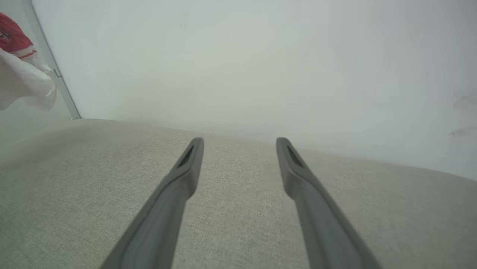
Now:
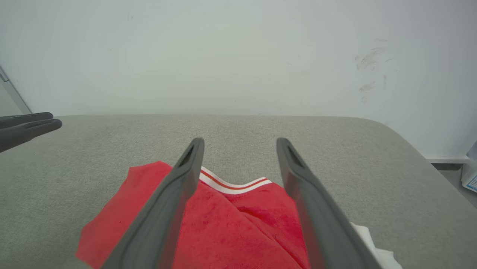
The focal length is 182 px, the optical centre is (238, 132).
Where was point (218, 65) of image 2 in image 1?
[271, 84]
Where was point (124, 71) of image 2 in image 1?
[169, 81]
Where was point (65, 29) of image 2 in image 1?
[118, 32]
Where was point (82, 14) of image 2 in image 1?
[136, 18]
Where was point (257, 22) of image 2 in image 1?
[329, 39]
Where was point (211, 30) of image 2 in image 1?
[270, 44]
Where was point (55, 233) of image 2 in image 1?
out of view
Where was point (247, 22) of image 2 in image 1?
[316, 38]
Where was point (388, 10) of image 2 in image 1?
out of view
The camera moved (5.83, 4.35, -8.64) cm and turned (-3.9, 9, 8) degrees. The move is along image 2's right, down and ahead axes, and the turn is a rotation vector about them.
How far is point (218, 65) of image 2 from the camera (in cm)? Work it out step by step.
Match in image 1: (271, 84)
Lens distortion: small
Without the rotation = (271, 84) rotated by (3.9, -9, -8) degrees = (235, 69)
Disparity in x = 235 − 218 = 17 px
Pixels from centre = 235 − 238 = -3 px
Depth = (focal length × move right − pixels from centre × move ahead) / disparity = (182 × 5.83 − (-3) × (-8.64)) / 17 = (1061.06 − 25.92) / 17 = 1035.14 / 17 = 60.9 cm
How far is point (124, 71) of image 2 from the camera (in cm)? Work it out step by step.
Match in image 1: (169, 81)
Lens distortion: small
Without the rotation = (169, 81) rotated by (3.9, -9, -8) degrees = (124, 76)
Disparity in y = 76 − 71 = 5 px, too small to triangulate
Depth by eye ≈ 64.1 cm
